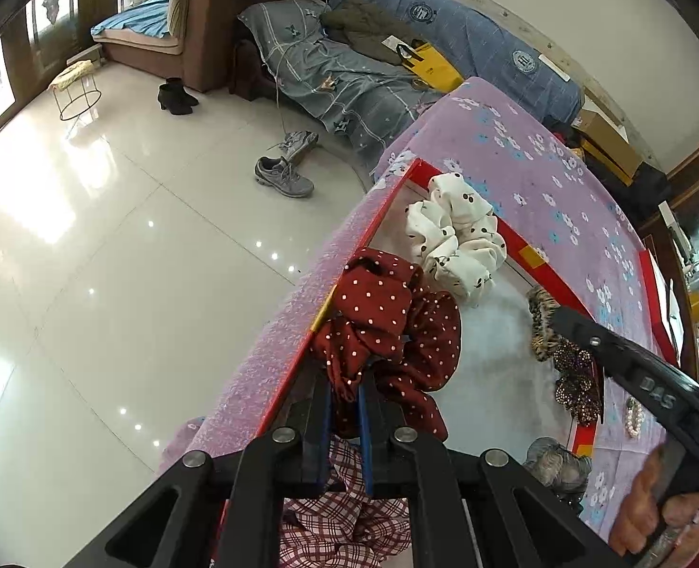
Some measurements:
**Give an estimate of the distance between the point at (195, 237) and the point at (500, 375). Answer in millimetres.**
1062 mm

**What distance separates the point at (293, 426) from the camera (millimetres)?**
85 mm

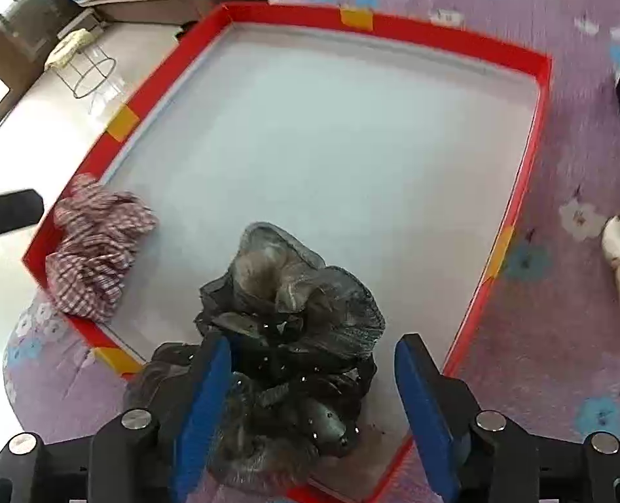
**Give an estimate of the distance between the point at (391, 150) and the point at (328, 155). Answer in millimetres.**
36 mm

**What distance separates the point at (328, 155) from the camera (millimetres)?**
225 mm

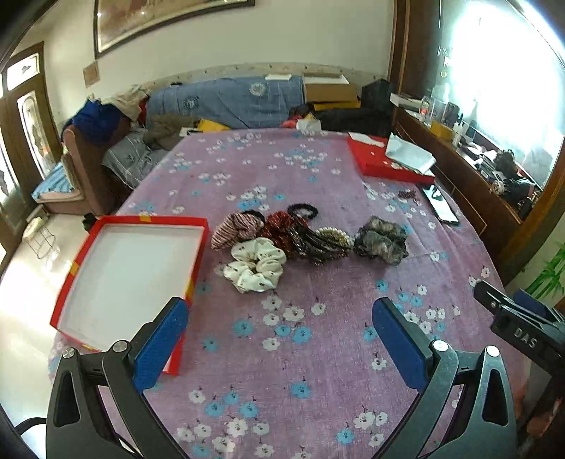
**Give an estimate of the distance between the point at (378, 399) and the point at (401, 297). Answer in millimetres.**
164 mm

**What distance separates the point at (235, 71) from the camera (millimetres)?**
1476 mm

